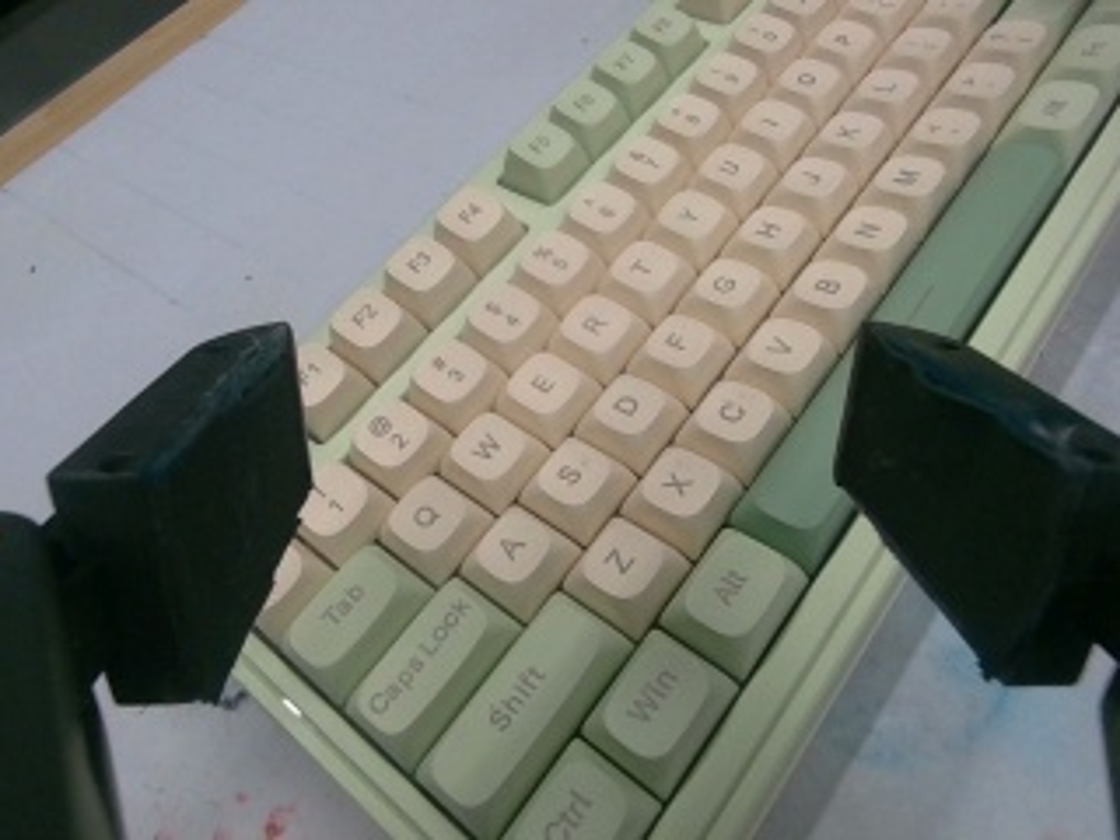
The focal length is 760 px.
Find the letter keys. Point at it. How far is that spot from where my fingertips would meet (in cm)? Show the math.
Where the fingertips would meet: at (570, 387), depth ≈ 10.8 cm
Letter keys: at (617, 421), depth ≈ 15.5 cm
Forward = object depth - fingertip depth = 15.5 - 10.8 = 4.7 cm
Right of the fingertips ≈ 1.2 cm
Down from the fingertips ≈ 0.5 cm
Total distance = sqrt(forward^2 + right^2 + down^2) = sqrt(4.7^2 + 1.2^2 + 0.5^2) = 4.9 cm
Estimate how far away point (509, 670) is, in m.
0.133
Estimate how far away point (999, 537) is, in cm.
7.9
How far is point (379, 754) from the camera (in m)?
0.136
